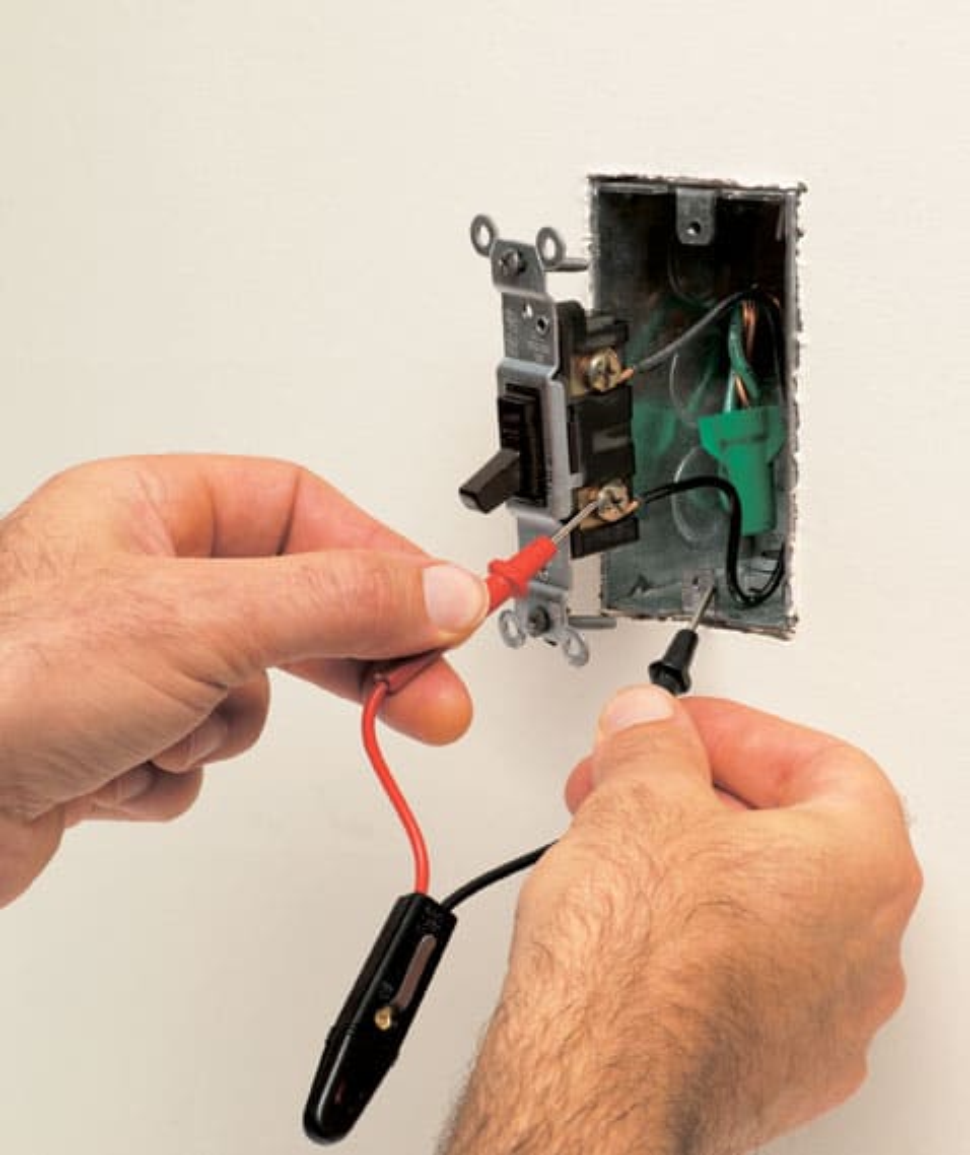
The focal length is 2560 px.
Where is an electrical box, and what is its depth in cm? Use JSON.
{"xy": [650, 404], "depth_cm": 57.3}
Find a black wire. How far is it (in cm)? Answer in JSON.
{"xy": [705, 325], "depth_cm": 56.7}
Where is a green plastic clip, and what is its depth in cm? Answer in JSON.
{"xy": [747, 459], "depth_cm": 56.2}
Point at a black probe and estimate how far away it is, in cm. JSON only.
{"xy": [680, 652], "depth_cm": 54.7}
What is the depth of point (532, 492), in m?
0.544
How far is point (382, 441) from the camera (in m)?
0.616
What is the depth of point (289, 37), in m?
0.603
